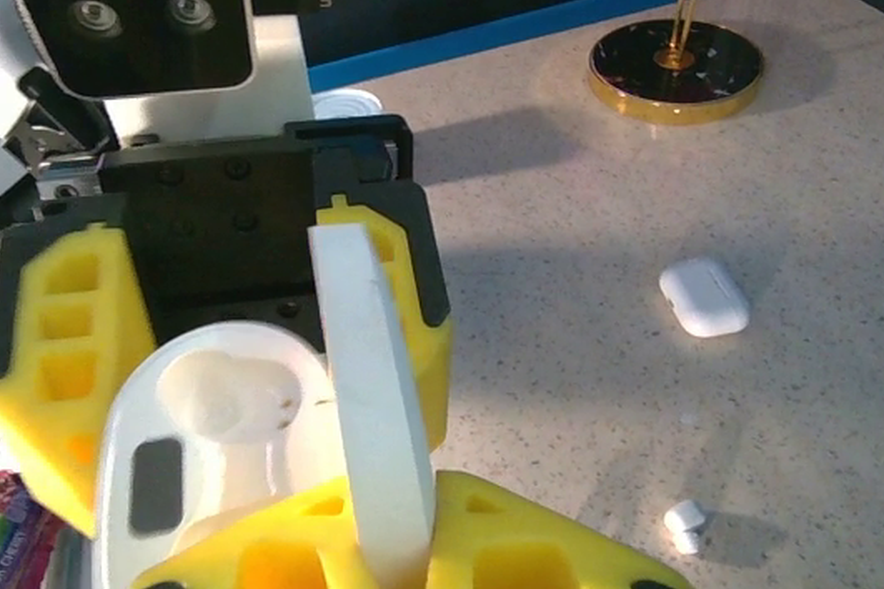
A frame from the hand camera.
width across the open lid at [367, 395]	0.010 m
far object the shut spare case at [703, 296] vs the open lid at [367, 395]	the shut spare case
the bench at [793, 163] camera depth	0.524 m
